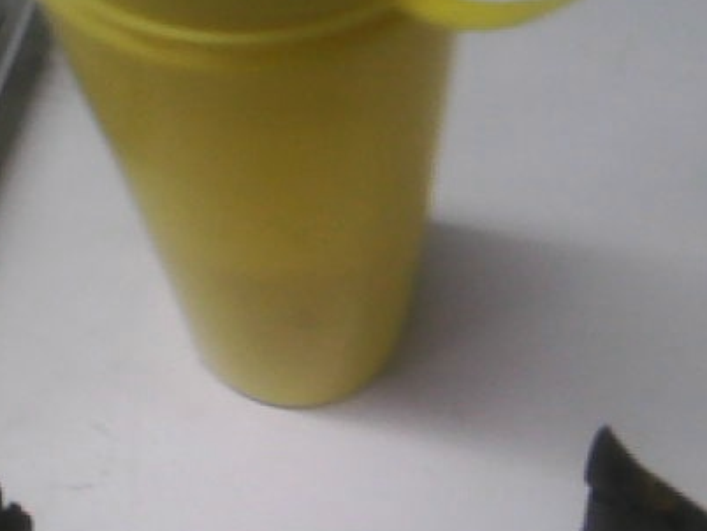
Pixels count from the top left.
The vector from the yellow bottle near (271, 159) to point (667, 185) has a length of 0.18 meters.
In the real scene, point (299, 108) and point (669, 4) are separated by 0.23 meters, point to point.
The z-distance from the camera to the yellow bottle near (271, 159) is 0.12 meters.
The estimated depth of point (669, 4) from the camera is 0.30 meters.
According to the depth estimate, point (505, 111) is 0.28 meters from the camera.
